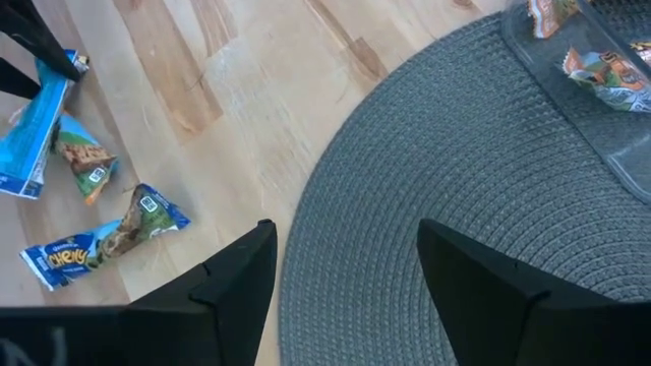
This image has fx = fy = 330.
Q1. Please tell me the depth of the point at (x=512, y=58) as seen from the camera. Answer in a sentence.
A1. The range from the camera to the point at (x=512, y=58) is 19.1 cm.

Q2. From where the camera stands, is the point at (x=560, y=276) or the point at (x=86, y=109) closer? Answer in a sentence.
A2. In the comparison between the point at (x=560, y=276) and the point at (x=86, y=109), the closer to the camera is the point at (x=560, y=276).

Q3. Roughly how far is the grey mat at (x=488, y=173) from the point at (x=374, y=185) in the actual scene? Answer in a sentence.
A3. The distance from the grey mat at (x=488, y=173) to the point at (x=374, y=185) is 6.4 cm.

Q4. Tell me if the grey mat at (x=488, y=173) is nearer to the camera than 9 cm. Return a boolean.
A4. False

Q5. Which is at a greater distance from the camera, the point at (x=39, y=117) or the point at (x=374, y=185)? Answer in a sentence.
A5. Ranking the point at (x=39, y=117) and the point at (x=374, y=185) by depth, the farther comes out as the point at (x=39, y=117).

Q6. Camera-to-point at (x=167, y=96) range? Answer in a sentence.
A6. The point at (x=167, y=96) sits 26.2 cm from the camera.

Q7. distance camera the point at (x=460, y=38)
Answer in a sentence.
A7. Measured from the camera, the point at (x=460, y=38) is 20.1 cm away.

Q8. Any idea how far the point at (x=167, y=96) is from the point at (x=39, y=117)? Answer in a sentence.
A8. The Euclidean distance from the point at (x=167, y=96) to the point at (x=39, y=117) measures 10.7 cm.

